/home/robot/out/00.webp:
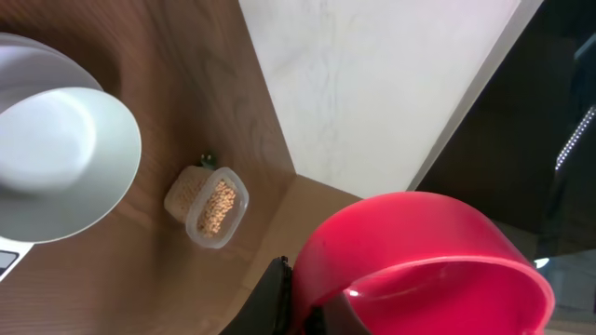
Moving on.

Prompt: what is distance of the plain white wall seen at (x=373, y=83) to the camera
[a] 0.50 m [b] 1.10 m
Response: a

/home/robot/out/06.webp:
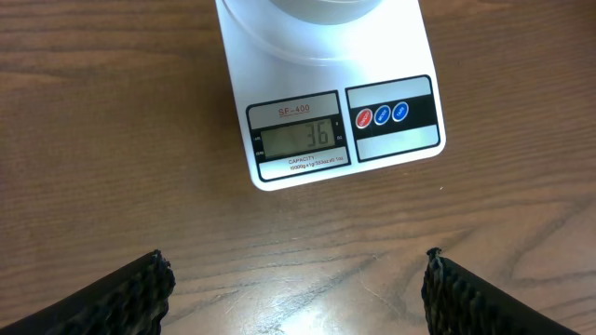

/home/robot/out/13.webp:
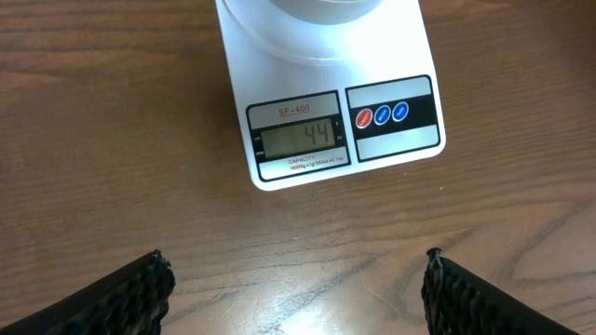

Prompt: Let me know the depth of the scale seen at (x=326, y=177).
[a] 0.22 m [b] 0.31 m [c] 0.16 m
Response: a

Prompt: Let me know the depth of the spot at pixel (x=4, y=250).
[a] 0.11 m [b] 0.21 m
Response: b

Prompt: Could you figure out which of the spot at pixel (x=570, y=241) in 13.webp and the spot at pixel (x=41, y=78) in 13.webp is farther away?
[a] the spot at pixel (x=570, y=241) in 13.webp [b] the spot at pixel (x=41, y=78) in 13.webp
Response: a

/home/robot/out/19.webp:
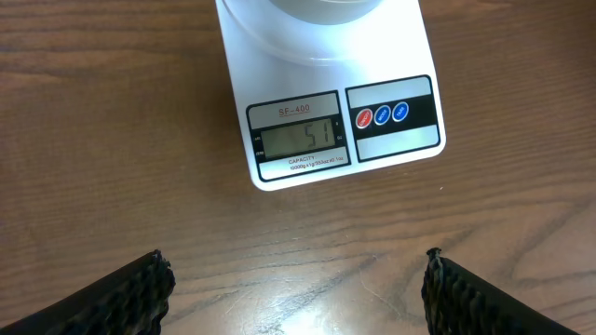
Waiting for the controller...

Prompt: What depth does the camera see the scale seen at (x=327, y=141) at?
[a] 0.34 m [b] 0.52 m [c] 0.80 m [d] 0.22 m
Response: d

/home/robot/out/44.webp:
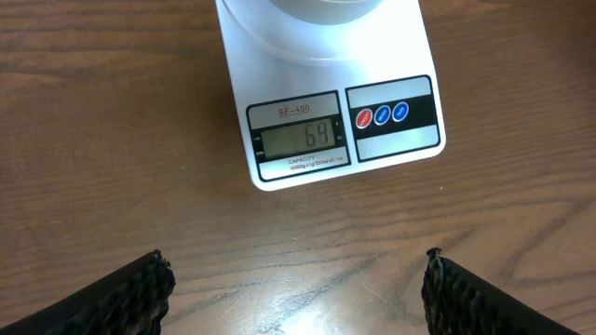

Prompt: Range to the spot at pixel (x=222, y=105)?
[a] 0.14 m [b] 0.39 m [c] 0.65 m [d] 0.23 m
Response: d

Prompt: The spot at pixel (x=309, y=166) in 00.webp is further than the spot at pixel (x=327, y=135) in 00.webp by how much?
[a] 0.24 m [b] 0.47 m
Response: a

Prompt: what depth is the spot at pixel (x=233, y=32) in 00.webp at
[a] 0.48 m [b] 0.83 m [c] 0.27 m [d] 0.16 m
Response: a

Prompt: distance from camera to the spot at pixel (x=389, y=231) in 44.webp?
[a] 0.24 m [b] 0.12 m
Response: a

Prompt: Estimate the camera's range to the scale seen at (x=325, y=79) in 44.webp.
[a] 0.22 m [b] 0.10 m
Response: a

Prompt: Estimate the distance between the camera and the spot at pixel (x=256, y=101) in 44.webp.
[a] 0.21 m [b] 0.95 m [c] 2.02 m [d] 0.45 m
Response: a

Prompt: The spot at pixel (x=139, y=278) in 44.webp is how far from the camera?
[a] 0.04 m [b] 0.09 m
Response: b

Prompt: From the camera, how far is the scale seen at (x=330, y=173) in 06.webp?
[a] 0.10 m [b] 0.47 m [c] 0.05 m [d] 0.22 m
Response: d

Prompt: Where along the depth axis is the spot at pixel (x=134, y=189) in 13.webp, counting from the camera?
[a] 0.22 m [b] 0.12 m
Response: a

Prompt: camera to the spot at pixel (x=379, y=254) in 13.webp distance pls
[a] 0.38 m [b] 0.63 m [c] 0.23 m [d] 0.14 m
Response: c

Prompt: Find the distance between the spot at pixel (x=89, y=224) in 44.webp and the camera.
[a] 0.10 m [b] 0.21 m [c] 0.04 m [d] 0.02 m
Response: b

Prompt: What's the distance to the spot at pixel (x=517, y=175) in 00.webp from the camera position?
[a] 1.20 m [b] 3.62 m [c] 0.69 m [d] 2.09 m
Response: c

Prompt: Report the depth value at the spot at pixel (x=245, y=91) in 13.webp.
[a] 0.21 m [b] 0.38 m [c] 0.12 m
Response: a

